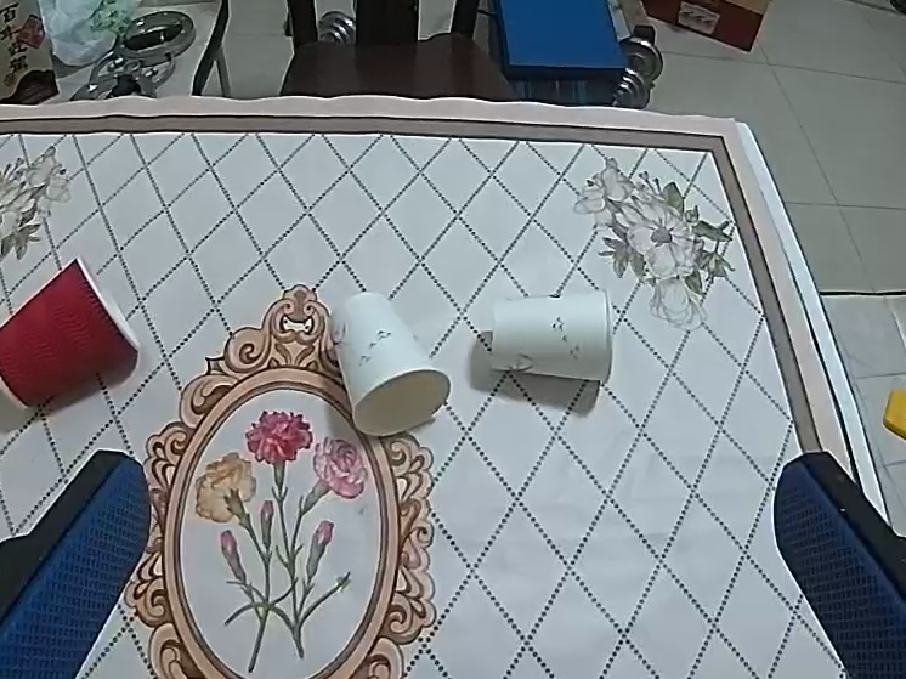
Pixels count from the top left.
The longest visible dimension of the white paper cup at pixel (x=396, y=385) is 10.3 centimetres.
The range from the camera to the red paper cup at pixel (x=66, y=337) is 50.5 centimetres.
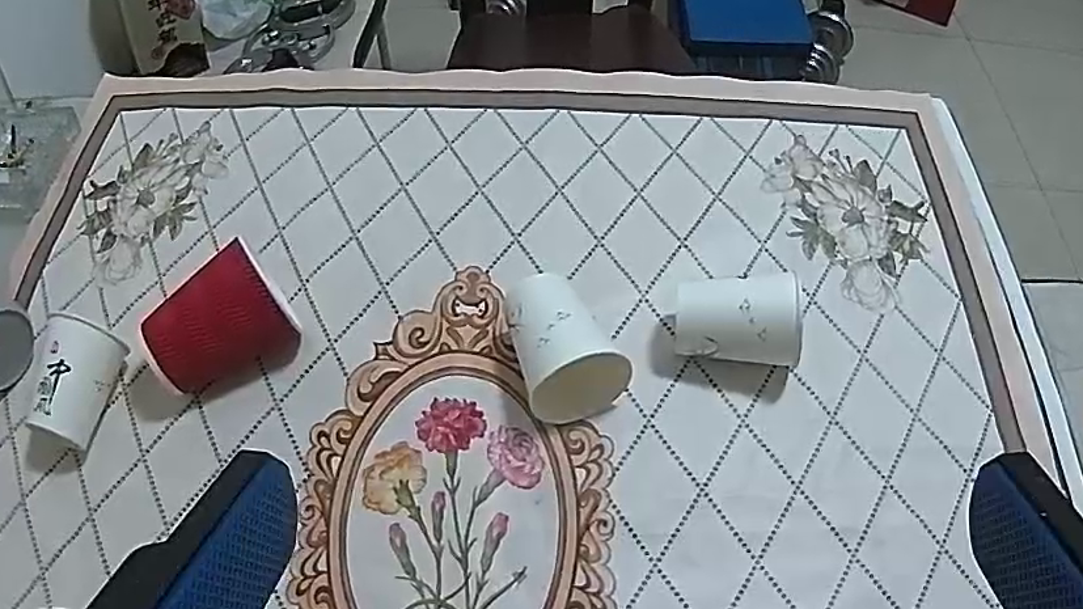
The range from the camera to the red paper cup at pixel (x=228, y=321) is 52.2 centimetres.
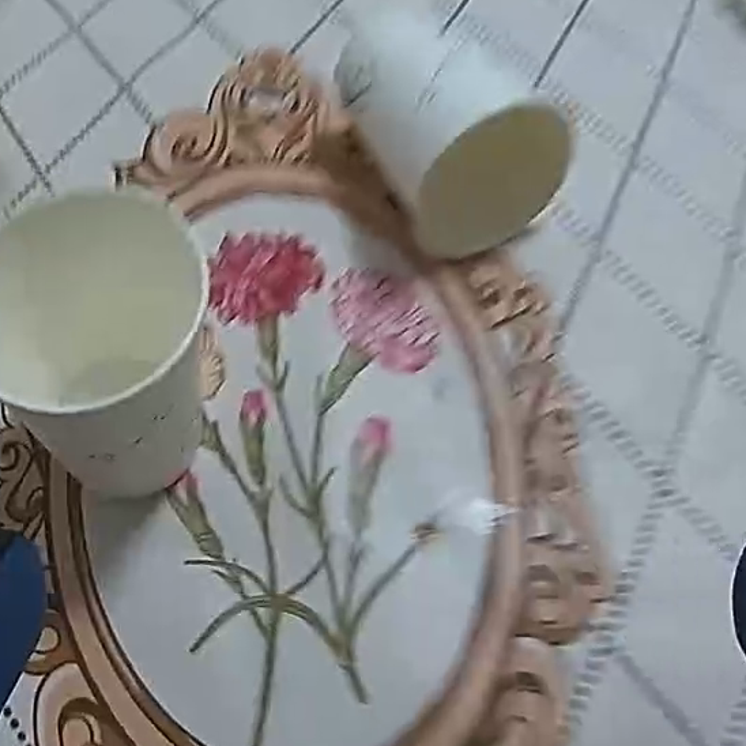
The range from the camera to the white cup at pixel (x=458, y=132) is 29.4 centimetres.
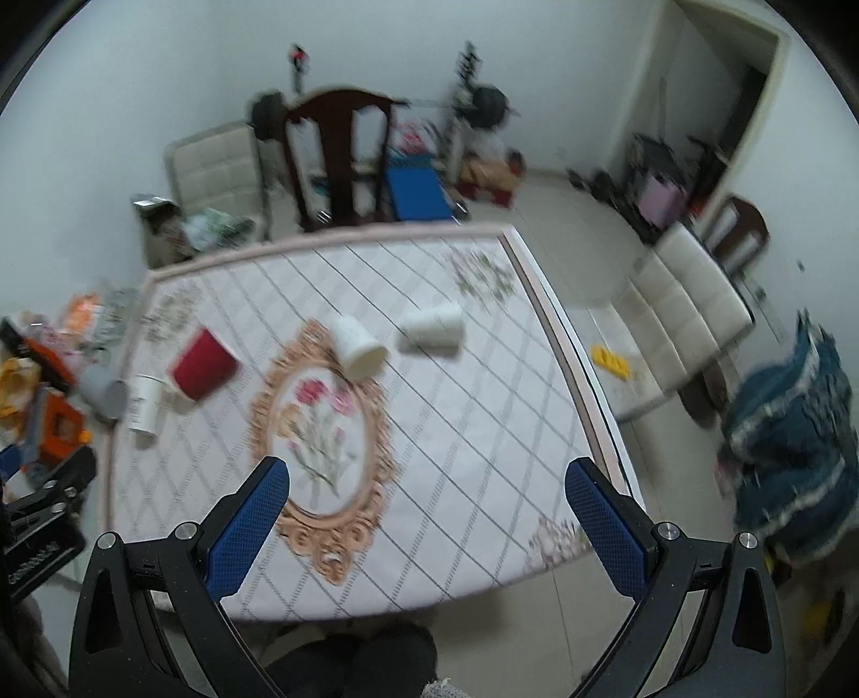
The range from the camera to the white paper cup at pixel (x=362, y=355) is 45.4 centimetres.
